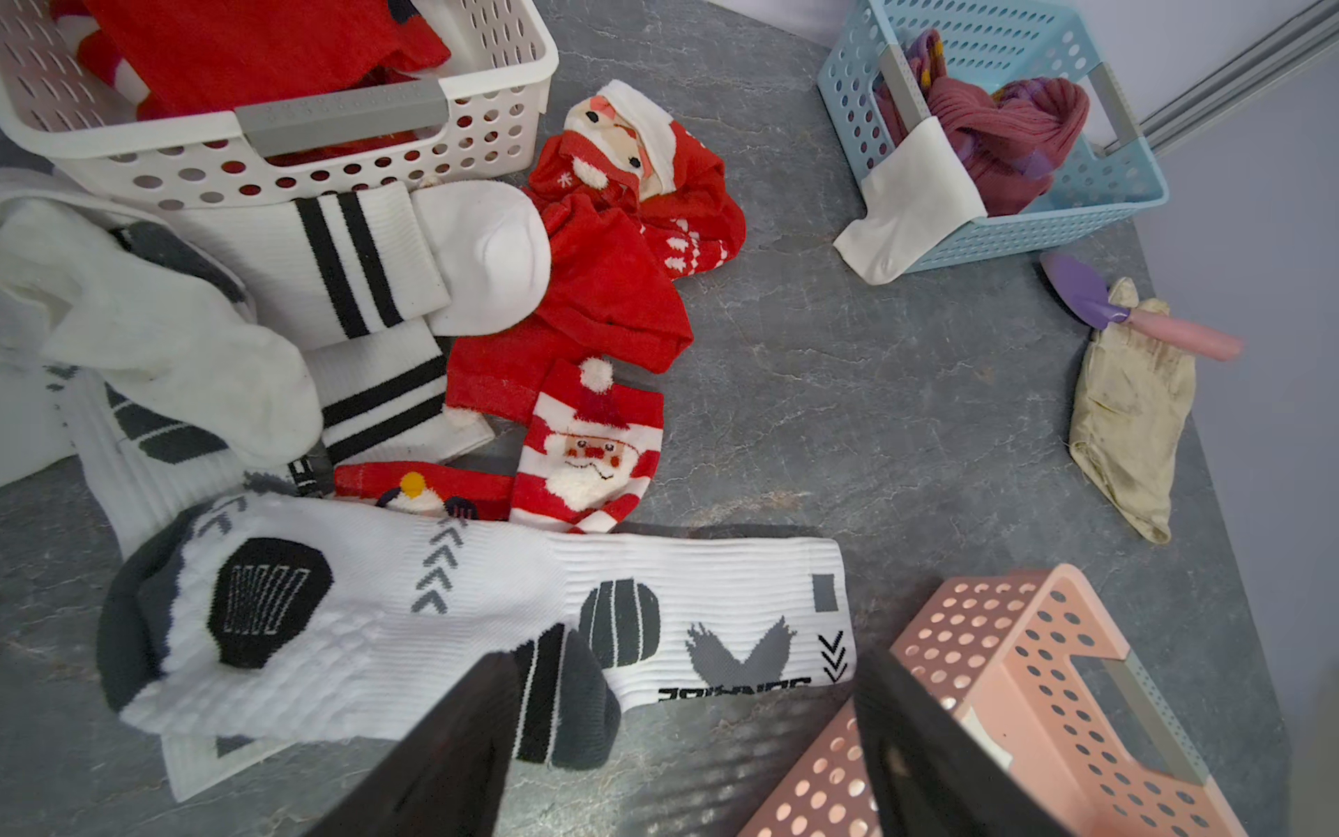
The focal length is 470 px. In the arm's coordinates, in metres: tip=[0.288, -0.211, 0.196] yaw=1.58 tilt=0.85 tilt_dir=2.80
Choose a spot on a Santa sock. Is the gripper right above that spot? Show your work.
Santa sock: at (597, 425)
Where the gripper would land: (565, 618)
Gap right in the picture ~ 0.016 m
Gap up in the picture ~ 0.097 m
Picture right, in the arm's axes = (cos(yaw), sin(yaw)) = (cos(1.58), sin(1.58)) = (-0.009, 1.000)
Picture up, in the arm's axes = (-sin(yaw), cos(yaw)) = (-1.000, -0.009)
Move = gap right * picture right + gap up * picture up = 0.016 * (-0.009, 1.000) + 0.097 * (-1.000, -0.009) = (-0.097, 0.015) m
Target = tip + move = (0.288, -0.211) + (-0.097, 0.015) = (0.191, -0.196) m
Distance to move = sqrt((-0.097)**2 + 0.015**2) = 0.098 m
Lined up (within 0.02 m)? 0.098 >= 0.02, so no
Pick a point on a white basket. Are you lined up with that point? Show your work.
White basket: at (188, 161)
Where the gripper would land: (565, 618)
Gap right in the picture ~ -0.168 m
Gap up in the picture ~ 0.172 m
Picture right, in the arm's axes = (cos(yaw), sin(yaw)) = (cos(1.58), sin(1.58)) = (-0.009, 1.000)
Picture up, in the arm's axes = (-sin(yaw), cos(yaw)) = (-1.000, -0.009)
Move = gap right * picture right + gap up * picture up = -0.168 * (-0.009, 1.000) + 0.172 * (-1.000, -0.009) = (-0.170, -0.170) m
Target = tip + move = (0.288, -0.211) + (-0.170, -0.170) = (0.118, -0.381) m
Distance to move = sqrt((-0.170)**2 + (-0.170)**2) = 0.240 m
Lined up (within 0.02 m)? 0.240 >= 0.02, so no
